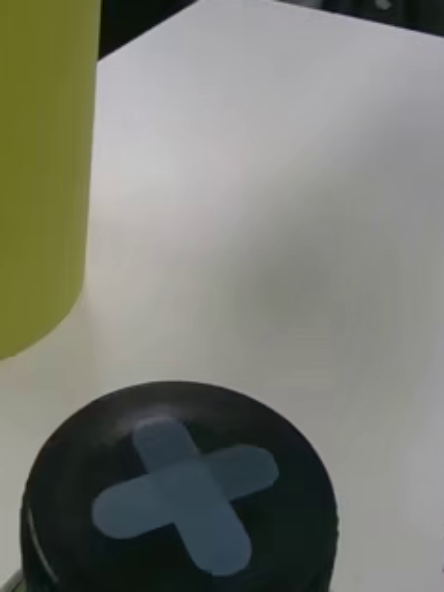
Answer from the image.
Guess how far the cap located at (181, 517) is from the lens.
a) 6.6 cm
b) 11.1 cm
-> a
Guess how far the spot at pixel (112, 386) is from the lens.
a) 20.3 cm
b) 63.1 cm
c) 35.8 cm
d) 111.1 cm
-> c
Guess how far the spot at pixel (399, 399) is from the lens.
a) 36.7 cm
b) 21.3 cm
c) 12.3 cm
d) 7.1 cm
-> a
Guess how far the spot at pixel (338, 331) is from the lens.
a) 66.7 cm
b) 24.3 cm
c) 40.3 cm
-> c
